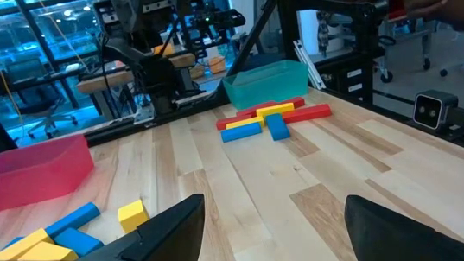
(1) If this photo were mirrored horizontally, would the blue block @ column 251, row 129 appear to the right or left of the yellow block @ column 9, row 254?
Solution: left
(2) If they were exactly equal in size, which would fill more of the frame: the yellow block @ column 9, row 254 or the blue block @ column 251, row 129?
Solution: the yellow block
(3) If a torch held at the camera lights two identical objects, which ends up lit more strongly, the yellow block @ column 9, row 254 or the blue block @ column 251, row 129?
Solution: the yellow block
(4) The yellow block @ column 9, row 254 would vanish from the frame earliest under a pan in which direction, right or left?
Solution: right
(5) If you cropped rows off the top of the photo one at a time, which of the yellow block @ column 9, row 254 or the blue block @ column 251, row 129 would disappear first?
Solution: the blue block
